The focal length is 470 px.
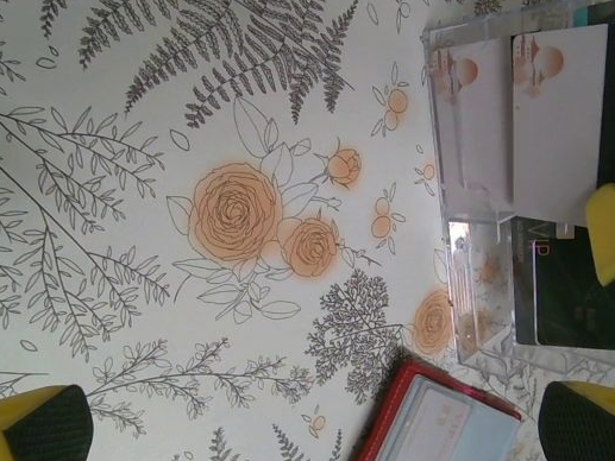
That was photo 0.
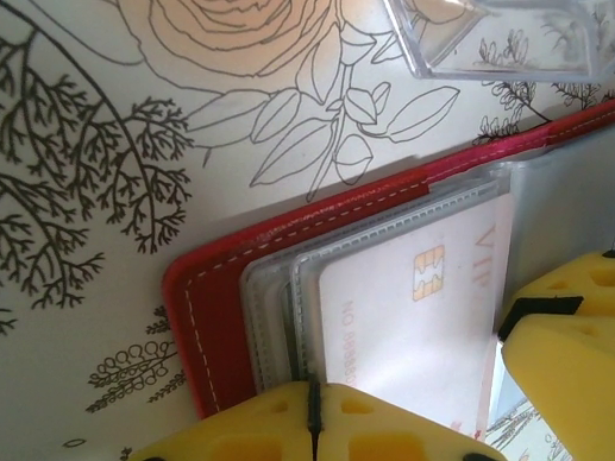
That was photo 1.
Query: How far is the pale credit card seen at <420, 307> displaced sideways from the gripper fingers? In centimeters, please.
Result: 2.3 centimetres right
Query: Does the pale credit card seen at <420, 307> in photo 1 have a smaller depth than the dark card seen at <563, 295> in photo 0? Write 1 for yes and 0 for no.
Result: 1
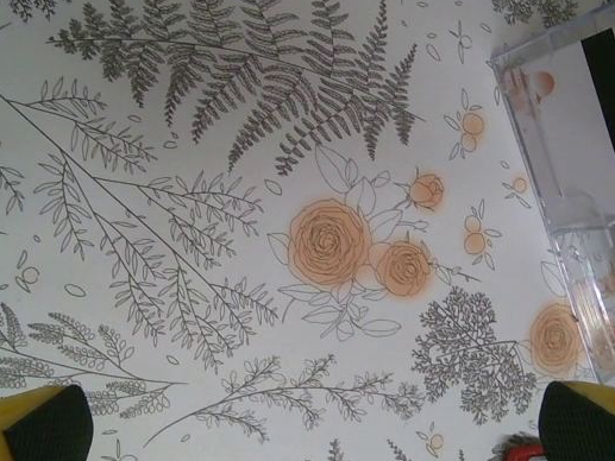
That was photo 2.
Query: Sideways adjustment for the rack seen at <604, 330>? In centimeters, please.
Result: 17.3 centimetres right
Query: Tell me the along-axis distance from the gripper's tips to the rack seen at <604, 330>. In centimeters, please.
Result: ~14.8 centimetres
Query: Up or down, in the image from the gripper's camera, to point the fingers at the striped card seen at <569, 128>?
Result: up
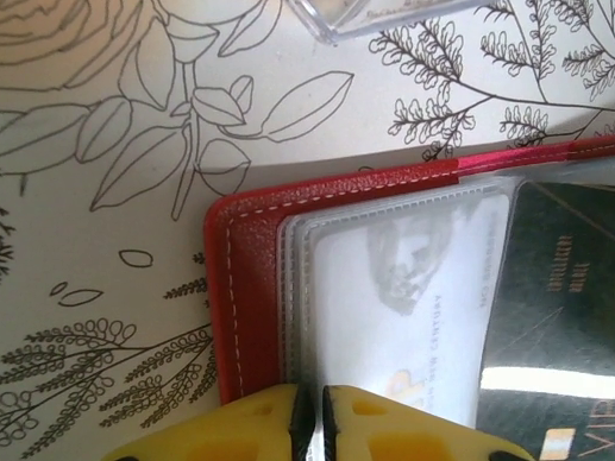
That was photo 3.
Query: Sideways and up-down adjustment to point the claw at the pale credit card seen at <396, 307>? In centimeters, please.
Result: 1.7 centimetres right, 1.6 centimetres up
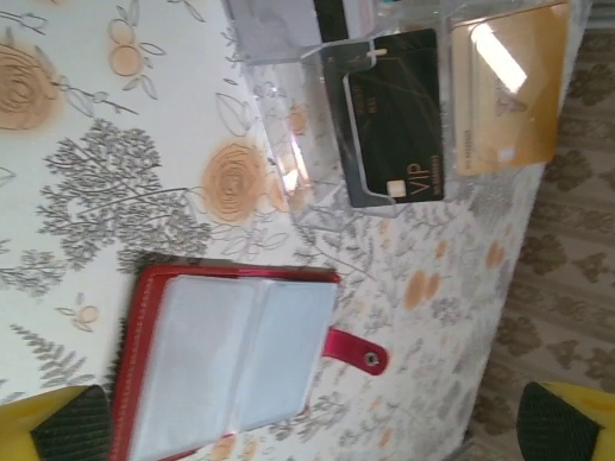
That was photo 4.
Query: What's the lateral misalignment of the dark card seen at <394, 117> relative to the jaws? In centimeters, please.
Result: 4.2 centimetres right
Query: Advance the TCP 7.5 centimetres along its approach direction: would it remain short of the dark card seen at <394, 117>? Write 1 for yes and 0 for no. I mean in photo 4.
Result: 1
